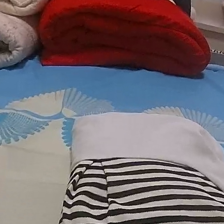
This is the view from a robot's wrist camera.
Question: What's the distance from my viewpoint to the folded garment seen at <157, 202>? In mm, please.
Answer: about 341 mm

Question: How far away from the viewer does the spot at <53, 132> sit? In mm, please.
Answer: about 595 mm

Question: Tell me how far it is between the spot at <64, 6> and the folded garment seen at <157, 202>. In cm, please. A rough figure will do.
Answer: about 77 cm

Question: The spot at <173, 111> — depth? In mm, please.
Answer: about 773 mm

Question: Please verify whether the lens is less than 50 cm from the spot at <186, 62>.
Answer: no

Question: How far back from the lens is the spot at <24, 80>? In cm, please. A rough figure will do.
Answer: about 85 cm

